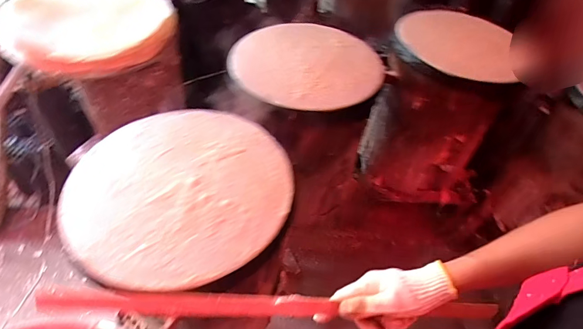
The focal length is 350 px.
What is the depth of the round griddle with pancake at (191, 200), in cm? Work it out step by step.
Opposite edges: (58, 200), (293, 200)
Actual size ≈ 40.8 cm
Size in pixels = 293 − 58 = 235 px
Depth = focal length × actual size ÷ size in pixels = 350 × 40.8 ÷ 235 = 60.8 cm
